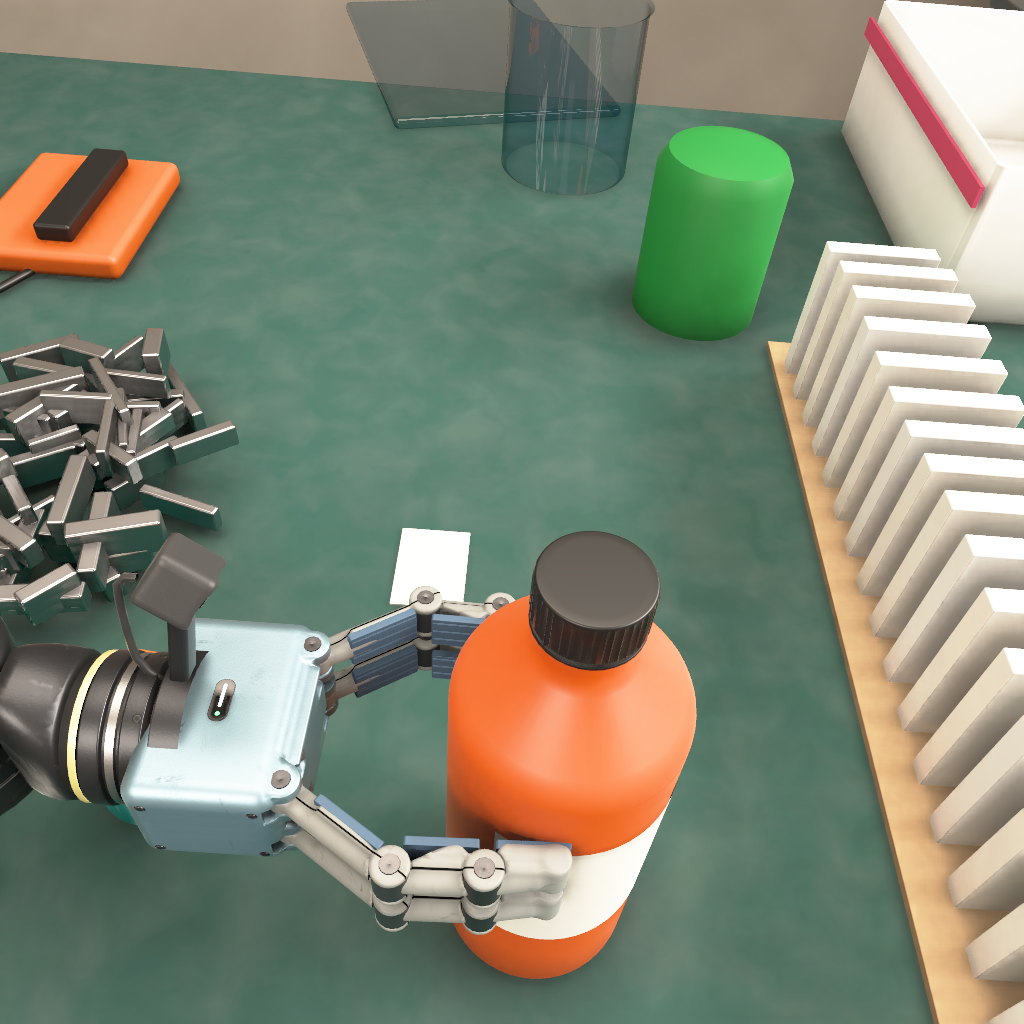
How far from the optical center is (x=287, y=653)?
0.376 meters

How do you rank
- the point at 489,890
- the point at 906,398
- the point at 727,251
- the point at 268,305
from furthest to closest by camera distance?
the point at 268,305, the point at 727,251, the point at 906,398, the point at 489,890

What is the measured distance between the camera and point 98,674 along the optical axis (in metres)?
0.358

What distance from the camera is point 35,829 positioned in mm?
495

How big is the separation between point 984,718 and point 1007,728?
0.73 inches

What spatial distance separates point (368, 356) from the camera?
800 millimetres

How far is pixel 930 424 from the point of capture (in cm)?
58.4

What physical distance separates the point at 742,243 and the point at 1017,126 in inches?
26.13

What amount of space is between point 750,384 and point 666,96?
6.890 feet

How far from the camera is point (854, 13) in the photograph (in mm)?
2409

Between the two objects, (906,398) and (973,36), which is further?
(973,36)

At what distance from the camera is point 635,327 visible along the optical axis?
0.855m

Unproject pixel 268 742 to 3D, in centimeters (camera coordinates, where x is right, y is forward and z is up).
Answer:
(-9.5, 34.8, -9.0)

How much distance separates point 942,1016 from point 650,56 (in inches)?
101.24

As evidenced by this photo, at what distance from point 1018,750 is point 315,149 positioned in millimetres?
959

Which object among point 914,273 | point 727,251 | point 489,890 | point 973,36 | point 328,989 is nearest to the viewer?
point 489,890

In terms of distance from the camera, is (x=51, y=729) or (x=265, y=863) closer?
(x=51, y=729)

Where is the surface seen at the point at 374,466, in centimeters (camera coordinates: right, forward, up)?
(-10.8, 70.5, 3.6)

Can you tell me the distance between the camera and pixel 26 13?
250.3 centimetres

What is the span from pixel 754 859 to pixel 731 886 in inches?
0.87

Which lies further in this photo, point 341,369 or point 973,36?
point 973,36

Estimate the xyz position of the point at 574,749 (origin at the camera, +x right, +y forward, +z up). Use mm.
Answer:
(22, 309, -82)

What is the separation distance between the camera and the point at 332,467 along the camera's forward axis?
70.2cm
